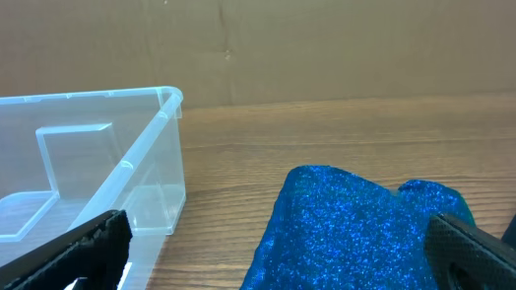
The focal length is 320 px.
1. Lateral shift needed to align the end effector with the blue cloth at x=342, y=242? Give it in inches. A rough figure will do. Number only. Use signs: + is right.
2
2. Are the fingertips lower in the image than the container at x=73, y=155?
yep
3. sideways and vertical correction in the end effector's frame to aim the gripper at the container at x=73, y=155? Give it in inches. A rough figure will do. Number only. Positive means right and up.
-10, -5
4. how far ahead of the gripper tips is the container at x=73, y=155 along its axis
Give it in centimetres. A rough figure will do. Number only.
25
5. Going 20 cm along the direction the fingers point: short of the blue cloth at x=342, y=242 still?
nope
